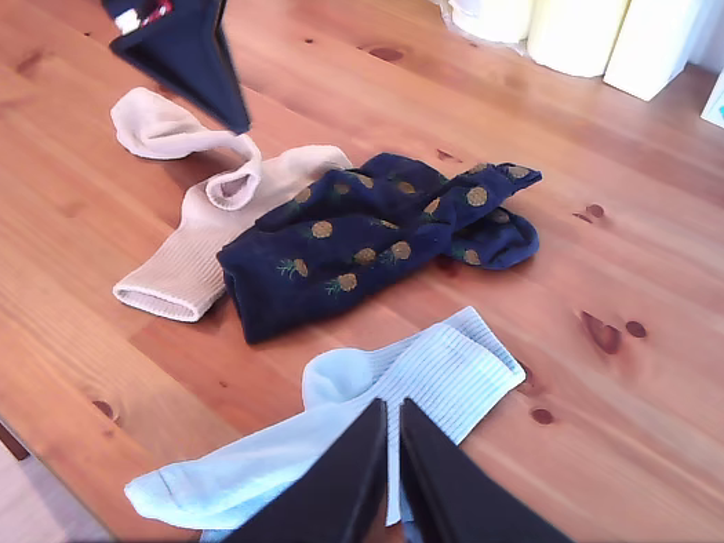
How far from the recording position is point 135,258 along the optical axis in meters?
0.490

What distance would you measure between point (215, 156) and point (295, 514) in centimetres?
52.7

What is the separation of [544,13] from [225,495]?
0.599 meters

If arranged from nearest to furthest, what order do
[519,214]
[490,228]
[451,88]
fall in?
[490,228] → [519,214] → [451,88]

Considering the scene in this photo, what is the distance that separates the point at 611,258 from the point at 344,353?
24.1cm

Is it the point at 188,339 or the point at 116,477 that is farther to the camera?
the point at 188,339

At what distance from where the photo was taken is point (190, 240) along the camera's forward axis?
1.621ft

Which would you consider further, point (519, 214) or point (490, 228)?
point (519, 214)

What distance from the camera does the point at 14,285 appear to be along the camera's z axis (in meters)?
0.469

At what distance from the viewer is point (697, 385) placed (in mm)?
417

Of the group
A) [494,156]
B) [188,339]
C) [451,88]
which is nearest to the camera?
[188,339]

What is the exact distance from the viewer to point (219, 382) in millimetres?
414

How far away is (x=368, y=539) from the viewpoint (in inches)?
3.85

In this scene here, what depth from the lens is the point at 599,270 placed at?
0.488 metres

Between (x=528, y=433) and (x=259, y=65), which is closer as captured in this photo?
(x=528, y=433)

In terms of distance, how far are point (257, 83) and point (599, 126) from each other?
13.89 inches

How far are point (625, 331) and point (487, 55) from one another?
1.303 ft

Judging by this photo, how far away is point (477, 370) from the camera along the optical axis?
1.309 ft

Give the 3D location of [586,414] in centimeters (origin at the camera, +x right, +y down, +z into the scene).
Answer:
(14.6, 9.3, 40.0)

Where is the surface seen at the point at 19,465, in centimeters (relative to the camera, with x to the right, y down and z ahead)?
(-61.2, 34.7, 113.6)

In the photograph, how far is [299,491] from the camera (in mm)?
90

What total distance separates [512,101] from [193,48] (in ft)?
1.305

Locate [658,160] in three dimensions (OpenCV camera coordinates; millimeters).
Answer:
(280, -105, 586)
